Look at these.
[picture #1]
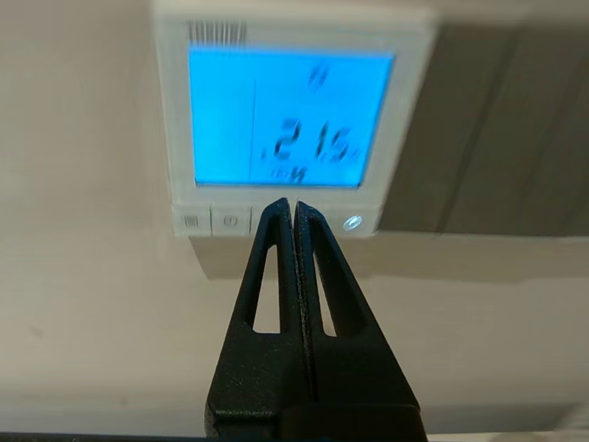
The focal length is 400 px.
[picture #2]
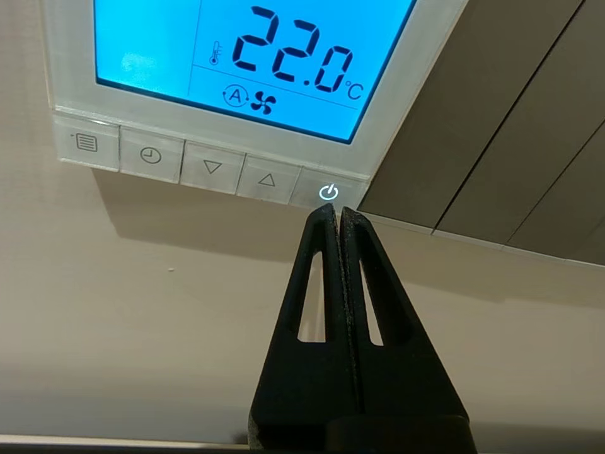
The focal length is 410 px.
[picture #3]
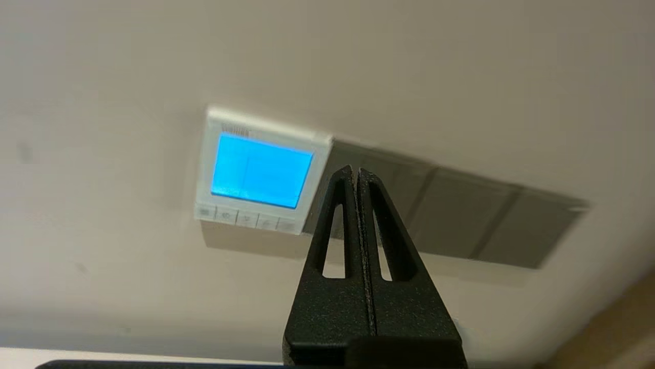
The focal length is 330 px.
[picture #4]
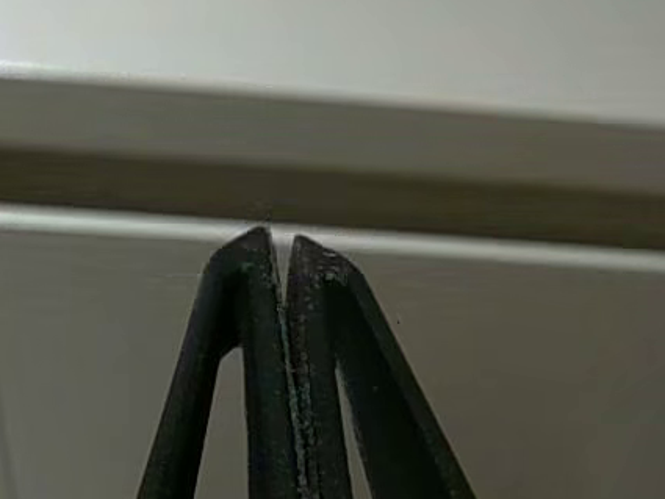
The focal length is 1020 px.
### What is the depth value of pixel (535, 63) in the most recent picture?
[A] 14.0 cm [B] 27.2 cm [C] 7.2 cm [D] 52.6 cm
[B] 27.2 cm

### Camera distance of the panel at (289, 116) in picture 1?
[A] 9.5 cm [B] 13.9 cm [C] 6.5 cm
[B] 13.9 cm

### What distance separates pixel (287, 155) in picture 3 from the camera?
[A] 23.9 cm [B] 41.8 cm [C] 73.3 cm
[A] 23.9 cm

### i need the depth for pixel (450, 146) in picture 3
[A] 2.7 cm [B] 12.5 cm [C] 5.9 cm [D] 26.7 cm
[D] 26.7 cm

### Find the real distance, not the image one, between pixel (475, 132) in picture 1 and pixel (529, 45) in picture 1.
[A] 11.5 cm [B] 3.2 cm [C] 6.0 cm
[B] 3.2 cm

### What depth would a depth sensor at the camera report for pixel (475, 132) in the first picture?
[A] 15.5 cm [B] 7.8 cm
[A] 15.5 cm

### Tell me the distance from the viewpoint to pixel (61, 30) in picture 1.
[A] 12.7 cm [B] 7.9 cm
[A] 12.7 cm

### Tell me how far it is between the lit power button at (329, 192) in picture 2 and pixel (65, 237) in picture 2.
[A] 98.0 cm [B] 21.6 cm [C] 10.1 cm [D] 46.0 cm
[C] 10.1 cm

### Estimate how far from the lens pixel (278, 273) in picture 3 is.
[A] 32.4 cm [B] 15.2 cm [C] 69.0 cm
[A] 32.4 cm

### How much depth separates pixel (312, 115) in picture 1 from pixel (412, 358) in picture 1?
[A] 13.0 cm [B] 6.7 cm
[A] 13.0 cm

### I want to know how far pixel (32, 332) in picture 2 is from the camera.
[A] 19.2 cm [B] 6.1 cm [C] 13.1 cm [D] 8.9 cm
[A] 19.2 cm

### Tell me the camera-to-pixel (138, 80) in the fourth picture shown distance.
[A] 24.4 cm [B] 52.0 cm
[A] 24.4 cm

